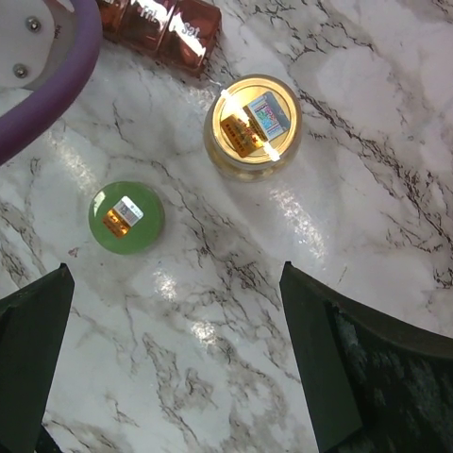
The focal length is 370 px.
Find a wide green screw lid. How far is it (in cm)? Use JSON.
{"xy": [125, 209], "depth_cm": 24.7}
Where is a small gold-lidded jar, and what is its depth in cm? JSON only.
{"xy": [254, 120], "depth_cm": 15.6}
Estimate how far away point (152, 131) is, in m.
0.257
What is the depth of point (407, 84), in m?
0.236
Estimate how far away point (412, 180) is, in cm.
24.1
